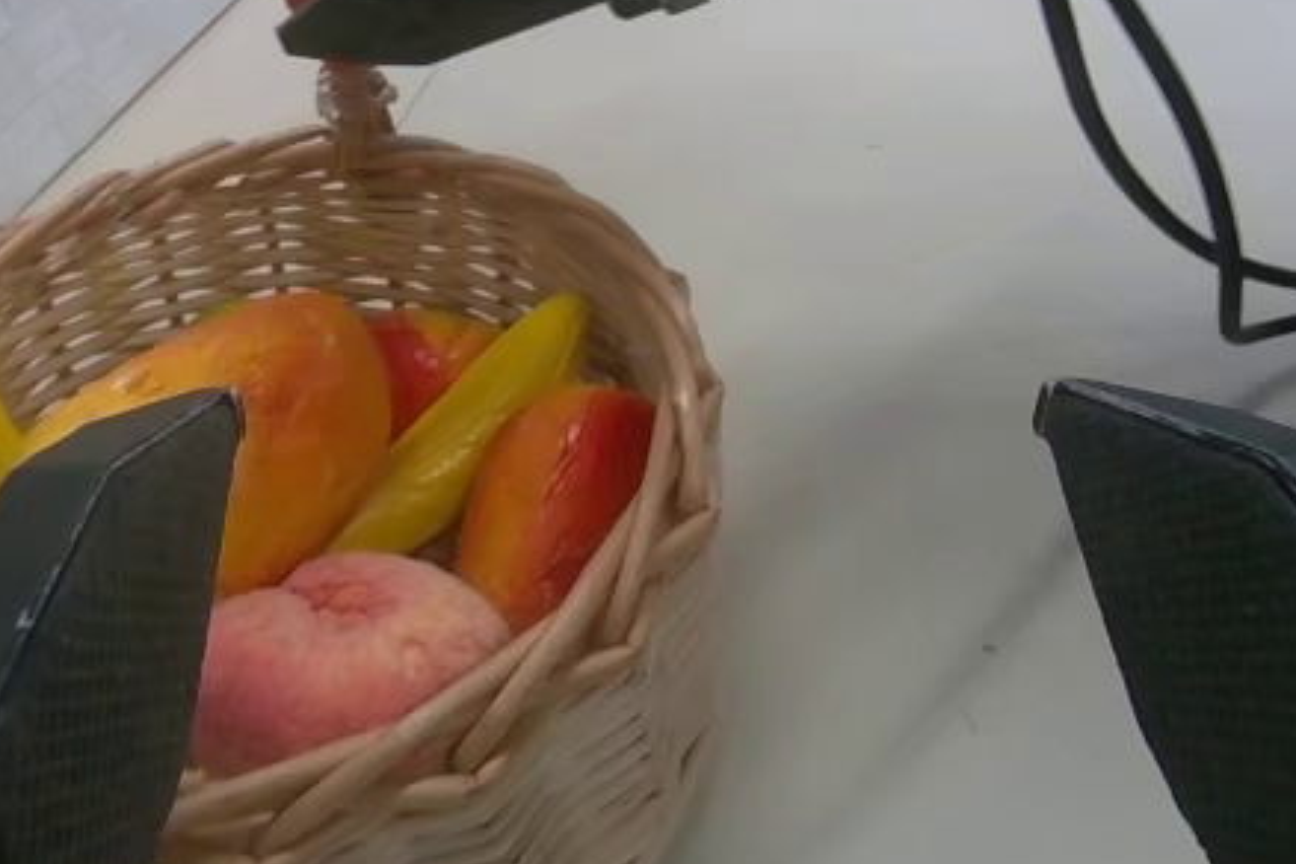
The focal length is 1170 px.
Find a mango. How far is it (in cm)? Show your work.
Location: (563, 466)
Edge pixels: (481, 590), (617, 389)
Size in pixels = sqrt((617 - 481)**2 + (590 - 389)**2) = 243 px
Physical size ~ 5.1 cm
Distance = focal length * physical size / size in pixels = 1170 * 5.1 / 243 = 24.6 cm
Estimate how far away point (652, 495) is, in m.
0.182
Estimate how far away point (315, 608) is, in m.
0.225
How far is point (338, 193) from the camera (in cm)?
32.1
